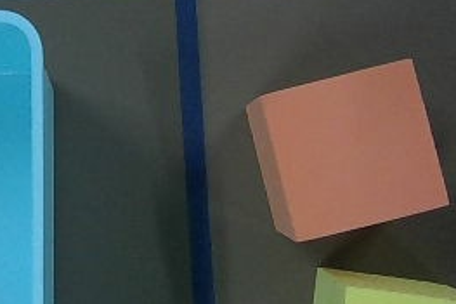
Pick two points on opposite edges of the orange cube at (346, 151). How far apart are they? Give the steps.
Physical span ~ 6.1 cm
Opposite edges: (328, 78), (365, 225)
Span in pixels = sqrt((365 - 328)**2 + (225 - 78)**2) = 152 px
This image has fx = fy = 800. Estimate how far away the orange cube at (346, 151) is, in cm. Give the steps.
Distance from the camera = focal length * physical span / span in pixels = 800 * 6.1 / 152 = 32.1 cm
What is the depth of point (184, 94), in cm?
38.5
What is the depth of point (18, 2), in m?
0.391
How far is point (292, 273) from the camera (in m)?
0.379
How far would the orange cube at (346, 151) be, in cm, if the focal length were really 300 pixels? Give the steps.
Distance from the camera = focal length * physical span / span in pixels = 300 * 6.1 / 152 = 12.0 cm
